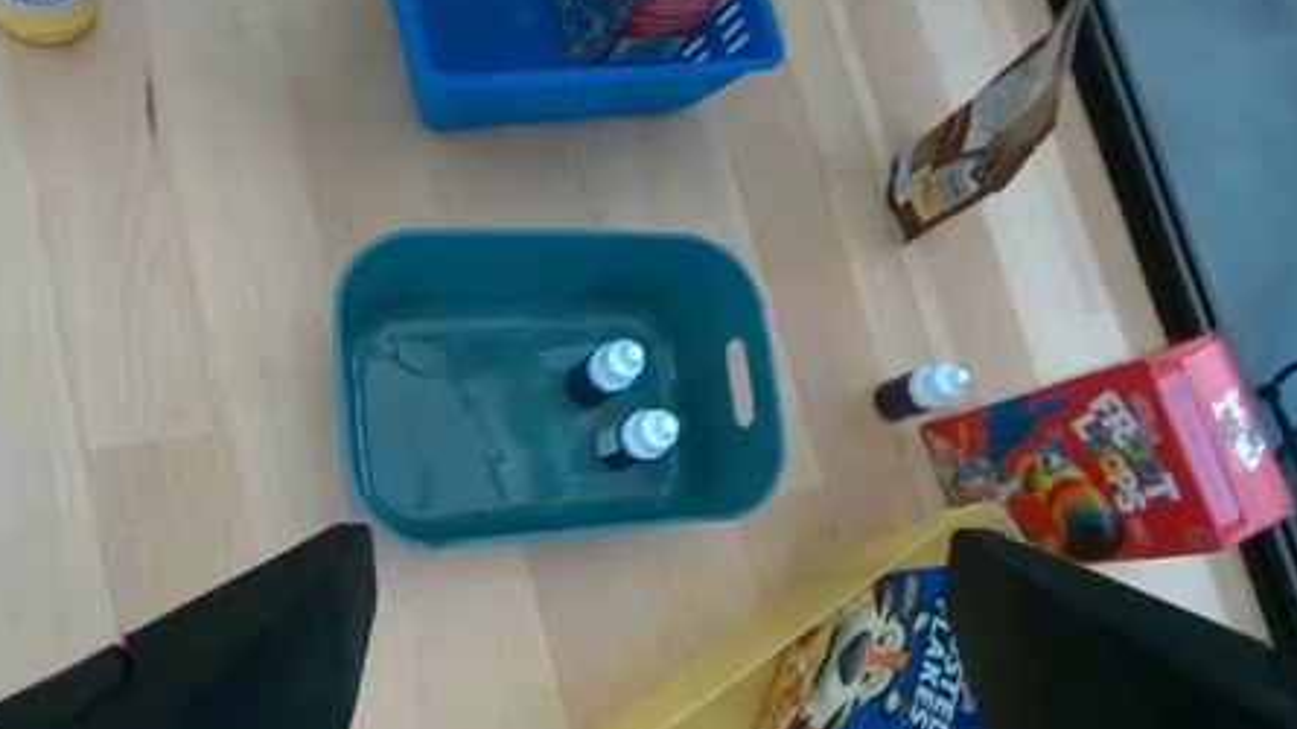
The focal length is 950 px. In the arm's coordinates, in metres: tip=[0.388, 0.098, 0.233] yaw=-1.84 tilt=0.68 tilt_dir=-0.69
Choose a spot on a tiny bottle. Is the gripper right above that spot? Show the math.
Tiny bottle: pixel (922, 395)
Going straight down, the gripper lands at: (391, 626)
Offset right in the image ≈ 0.216 m
Offset up in the image ≈ 0.099 m
Image right, in the arm's axes = (cos(yaw), sin(yaw)) = (cos(-1.84), sin(-1.84)) = (-0.266, -0.964)
Image up, in the arm's axes = (-sin(yaw), cos(yaw)) = (0.964, -0.266)
Move = offset right × image right + offset up × image up = 0.216 × (-0.266, -0.964) + 0.099 × (0.964, -0.266) = (0.038, -0.235) m
New position = tip + move = (0.388, 0.098) + (0.038, -0.235) = (0.426, -0.137) m
Distance to move = √(0.038² + (-0.235)²) = 0.238 m
Lined up (within 0.02 m)? 0.238 ≥ 0.02, so no
